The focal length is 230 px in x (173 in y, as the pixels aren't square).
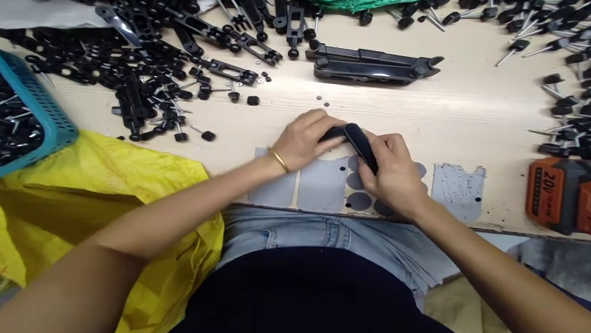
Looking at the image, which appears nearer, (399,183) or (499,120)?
(399,183)

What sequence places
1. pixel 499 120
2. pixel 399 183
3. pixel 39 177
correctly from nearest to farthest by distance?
pixel 399 183 → pixel 499 120 → pixel 39 177

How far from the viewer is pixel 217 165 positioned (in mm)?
341

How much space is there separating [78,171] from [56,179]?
0.045m

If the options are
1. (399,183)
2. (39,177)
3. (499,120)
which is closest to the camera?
(399,183)

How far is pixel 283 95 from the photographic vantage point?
1.002 ft

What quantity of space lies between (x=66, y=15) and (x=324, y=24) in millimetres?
343

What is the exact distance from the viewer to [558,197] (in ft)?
0.921

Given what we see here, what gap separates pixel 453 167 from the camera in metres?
0.316

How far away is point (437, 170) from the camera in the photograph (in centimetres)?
31.8

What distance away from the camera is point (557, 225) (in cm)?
28.8

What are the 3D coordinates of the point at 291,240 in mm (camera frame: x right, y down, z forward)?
(-5, 125, 333)

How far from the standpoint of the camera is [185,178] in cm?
33.0

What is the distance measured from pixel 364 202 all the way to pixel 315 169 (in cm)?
9.4

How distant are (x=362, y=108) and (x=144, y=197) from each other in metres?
0.337

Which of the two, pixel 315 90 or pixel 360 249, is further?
pixel 360 249

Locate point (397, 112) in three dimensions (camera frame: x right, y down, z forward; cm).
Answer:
(14.1, -10.0, 30.2)

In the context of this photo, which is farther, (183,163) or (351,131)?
(183,163)

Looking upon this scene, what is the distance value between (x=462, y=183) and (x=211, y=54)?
422mm

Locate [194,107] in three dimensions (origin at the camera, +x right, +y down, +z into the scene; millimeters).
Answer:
(-149, -116, 321)

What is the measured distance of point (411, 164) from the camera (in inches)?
10.27

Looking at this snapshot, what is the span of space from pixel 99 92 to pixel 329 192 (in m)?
0.395

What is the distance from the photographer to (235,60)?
0.969ft
